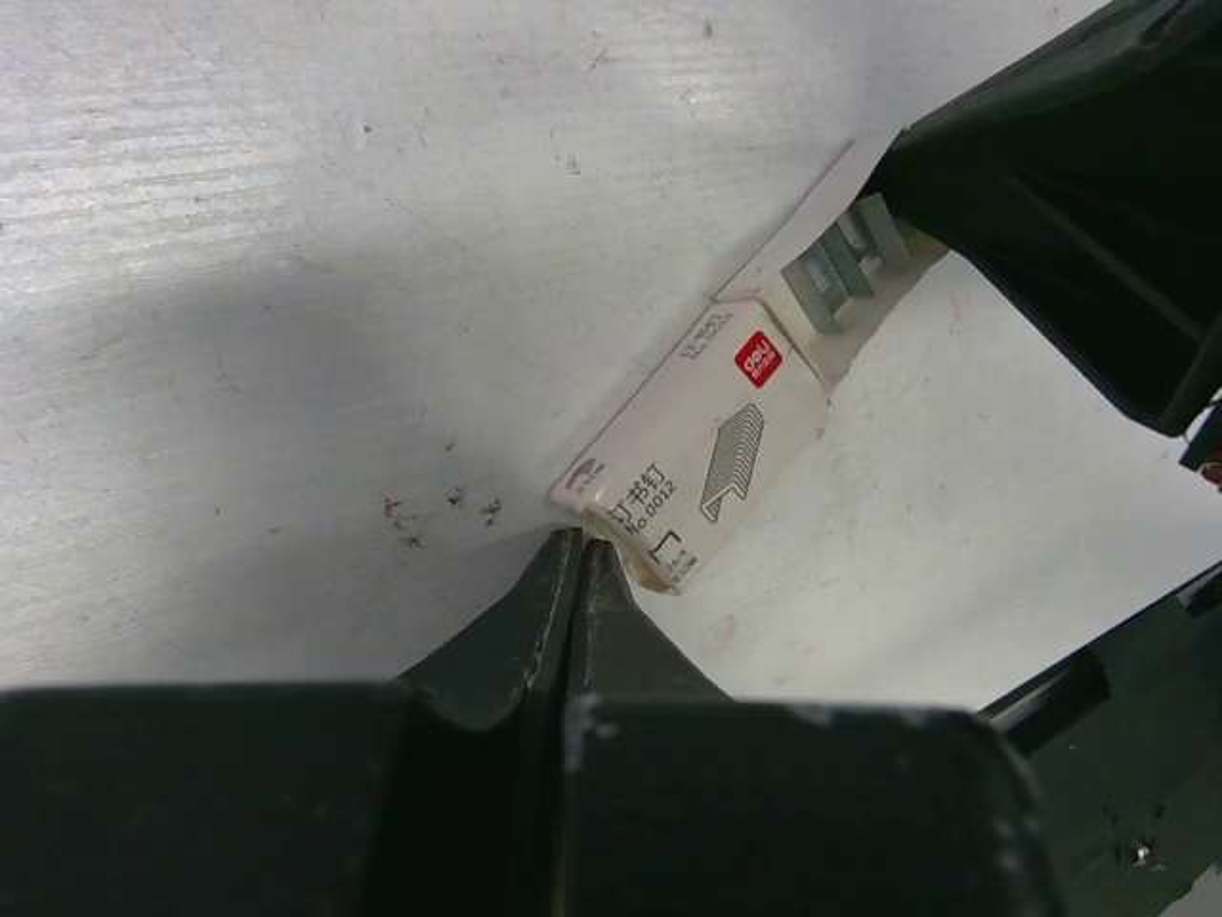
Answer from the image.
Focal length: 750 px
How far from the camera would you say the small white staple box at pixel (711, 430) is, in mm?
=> ~144 mm
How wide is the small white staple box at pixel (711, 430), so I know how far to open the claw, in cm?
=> ~3.2 cm
